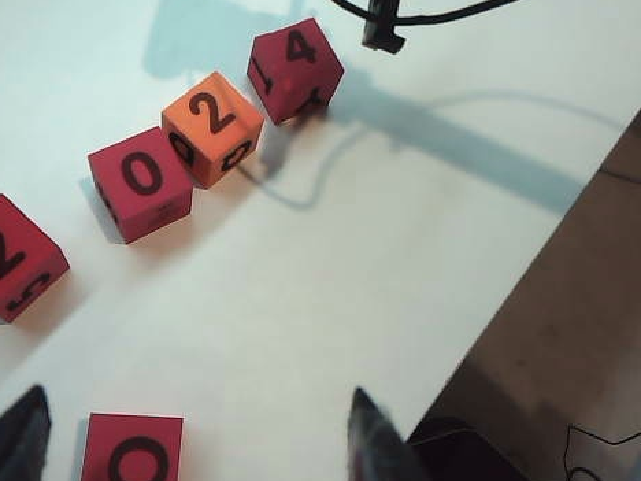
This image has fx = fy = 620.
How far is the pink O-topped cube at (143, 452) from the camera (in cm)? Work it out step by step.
Actual span ≈ 5.1 cm
Opposite edges: (84, 450), (180, 454)
Span in the image = sqrt((180 - 84)^2 + (454 - 450)^2) = 96 px
Distance = focal length * actual span / span in the image = 620 * 5.1 / 96 = 32.9 cm
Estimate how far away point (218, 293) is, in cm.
42.4
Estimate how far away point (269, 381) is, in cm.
40.6
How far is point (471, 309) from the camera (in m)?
0.446
